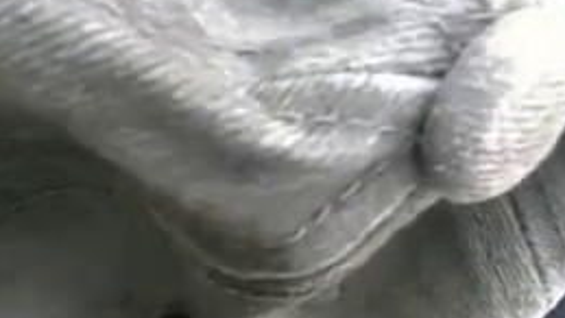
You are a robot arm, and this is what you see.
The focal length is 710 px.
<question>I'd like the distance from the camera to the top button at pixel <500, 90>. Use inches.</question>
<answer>3.2</answer>
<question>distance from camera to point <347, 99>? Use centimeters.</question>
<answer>8.1</answer>
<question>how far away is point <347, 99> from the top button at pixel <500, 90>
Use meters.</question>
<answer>0.016</answer>
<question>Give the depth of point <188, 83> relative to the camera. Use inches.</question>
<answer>3.0</answer>
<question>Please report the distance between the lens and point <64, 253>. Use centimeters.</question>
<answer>9.2</answer>
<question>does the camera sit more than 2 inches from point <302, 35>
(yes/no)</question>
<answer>yes</answer>
